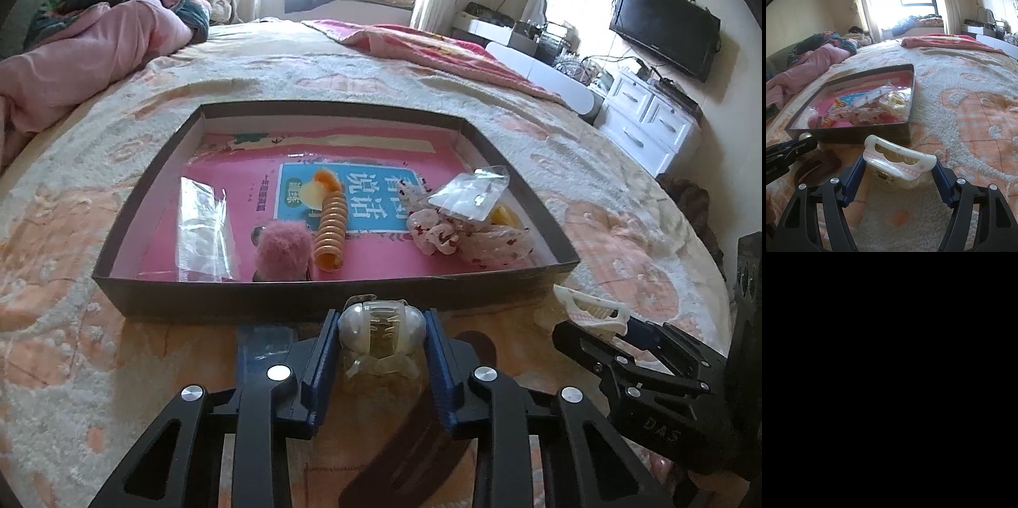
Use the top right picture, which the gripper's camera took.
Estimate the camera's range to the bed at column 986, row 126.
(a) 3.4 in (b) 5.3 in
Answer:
b
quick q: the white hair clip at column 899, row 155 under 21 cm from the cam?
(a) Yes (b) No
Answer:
a
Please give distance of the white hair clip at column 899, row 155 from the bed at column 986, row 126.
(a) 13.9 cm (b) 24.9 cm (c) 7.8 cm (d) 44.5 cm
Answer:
a
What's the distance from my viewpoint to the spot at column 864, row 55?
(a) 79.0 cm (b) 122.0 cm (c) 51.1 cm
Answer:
a
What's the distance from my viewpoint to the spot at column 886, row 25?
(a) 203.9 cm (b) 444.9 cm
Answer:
a
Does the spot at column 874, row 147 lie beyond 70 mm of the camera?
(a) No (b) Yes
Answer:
b
